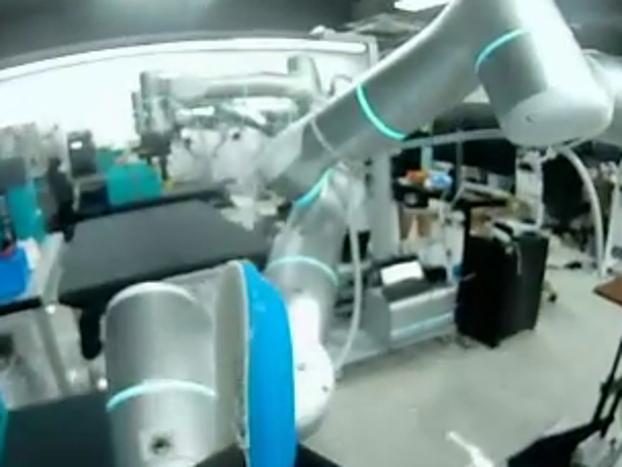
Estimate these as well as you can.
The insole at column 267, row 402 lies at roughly 0.10 m from the camera.
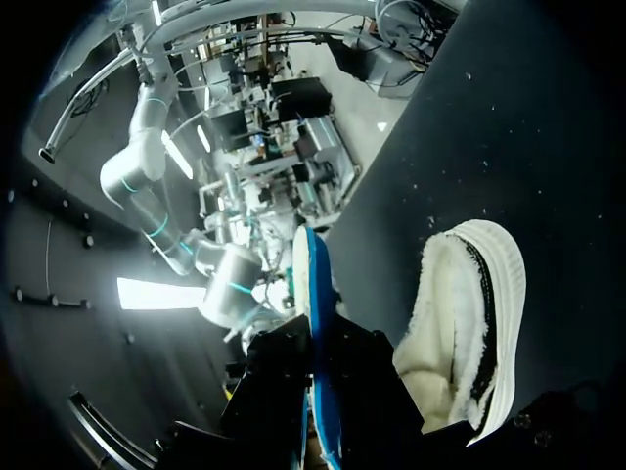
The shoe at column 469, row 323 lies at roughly 0.10 m from the camera.
